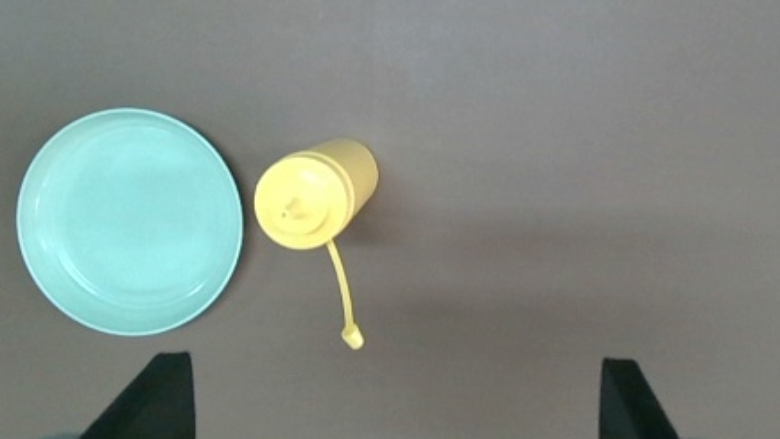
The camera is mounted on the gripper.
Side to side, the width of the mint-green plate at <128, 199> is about 19.5 centimeters.
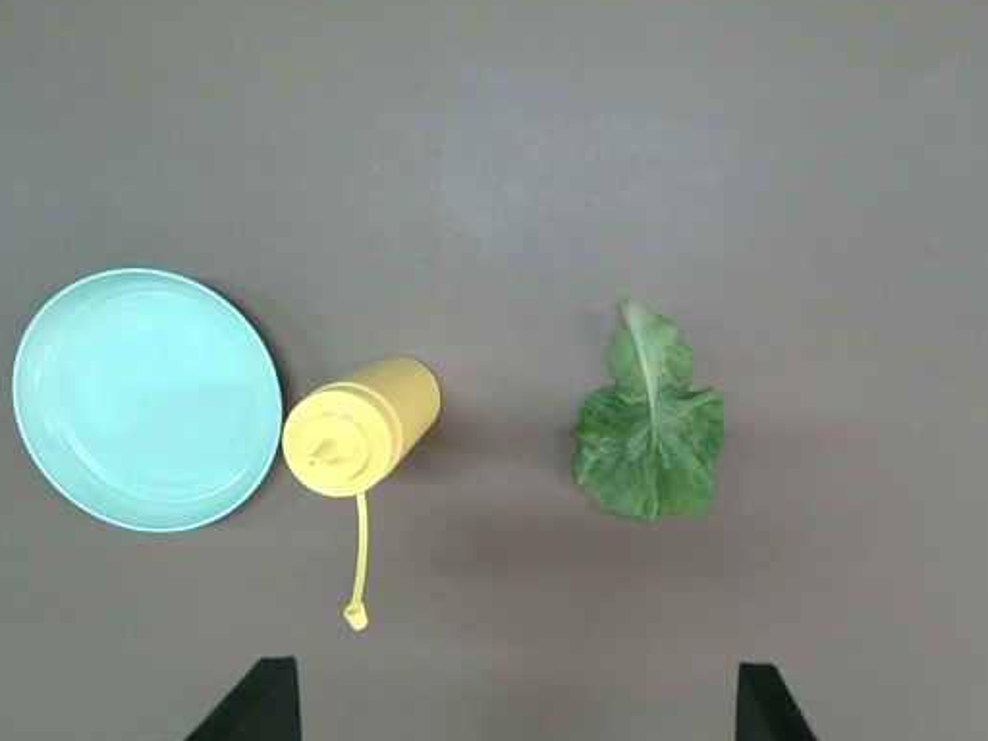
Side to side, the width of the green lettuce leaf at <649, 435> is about 10.9 centimeters.
